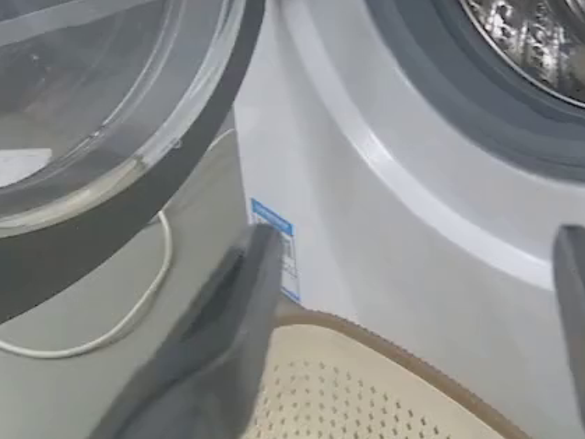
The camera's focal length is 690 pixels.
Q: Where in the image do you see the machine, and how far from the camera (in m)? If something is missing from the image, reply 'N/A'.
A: (416, 248), 0.558 metres
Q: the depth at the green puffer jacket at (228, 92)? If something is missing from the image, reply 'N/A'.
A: N/A
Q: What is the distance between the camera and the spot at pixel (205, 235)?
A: The spot at pixel (205, 235) lies at roughly 0.936 metres from the camera.
